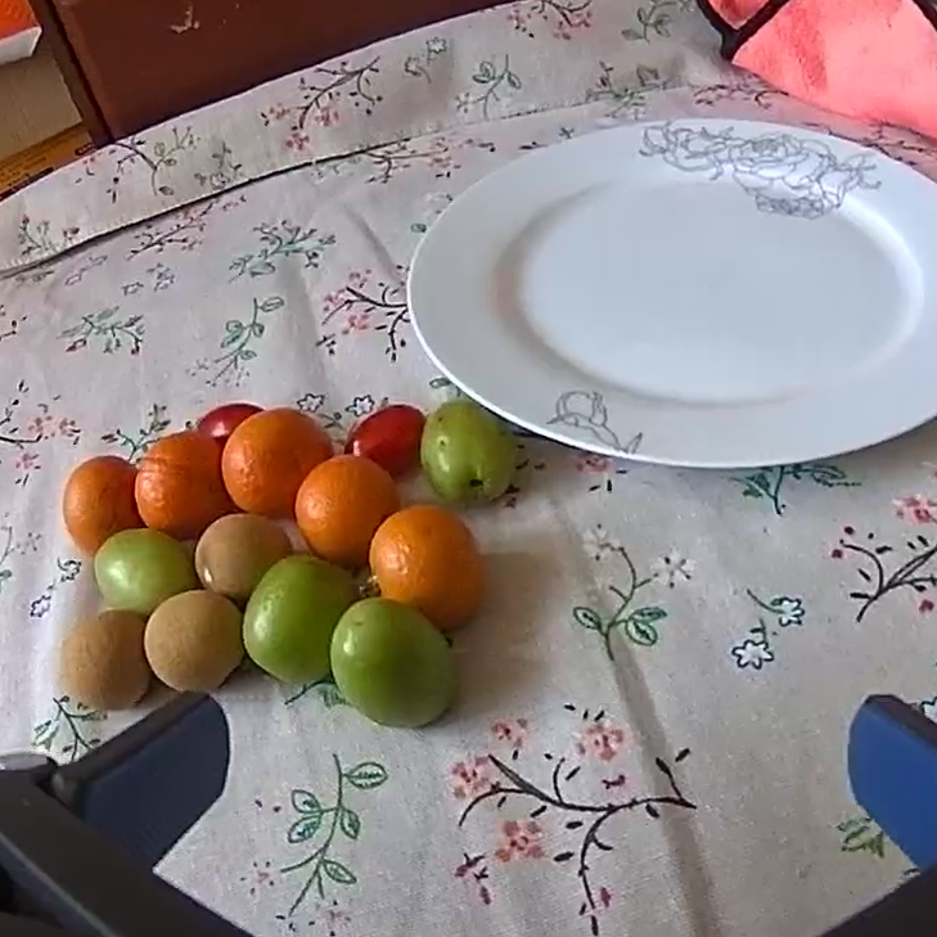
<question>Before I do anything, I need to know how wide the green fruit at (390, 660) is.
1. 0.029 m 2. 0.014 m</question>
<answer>1</answer>
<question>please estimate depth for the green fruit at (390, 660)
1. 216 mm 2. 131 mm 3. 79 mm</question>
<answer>1</answer>
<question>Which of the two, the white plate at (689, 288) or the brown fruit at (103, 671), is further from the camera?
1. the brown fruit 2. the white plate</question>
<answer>2</answer>
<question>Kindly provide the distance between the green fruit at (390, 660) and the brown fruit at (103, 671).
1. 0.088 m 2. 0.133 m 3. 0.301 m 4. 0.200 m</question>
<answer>1</answer>
